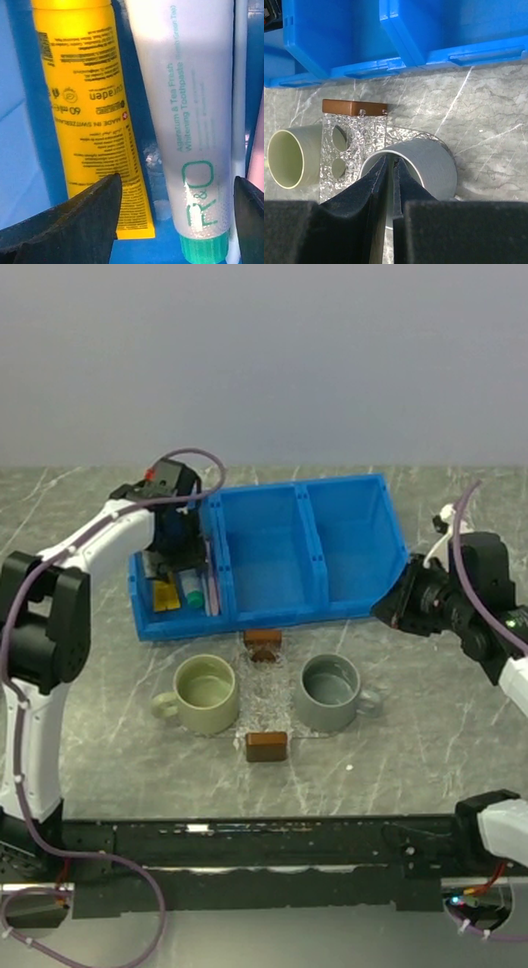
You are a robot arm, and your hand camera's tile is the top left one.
1. what is distance of pixel [223, 244] to the camera
Pixel [223, 244] sits about 161 millimetres away.
2. ok so pixel [205, 10] and pixel [27, 107], which one is further away from the camera in this shot
Pixel [27, 107] is the more distant one.
3. Now find how far the yellow toothpaste at pixel [88, 92] is from the white toothpaste at pixel [191, 114].
It comes to 44 millimetres.
4. what depth is the white toothpaste at pixel [191, 114] at
Maybe 138 millimetres.
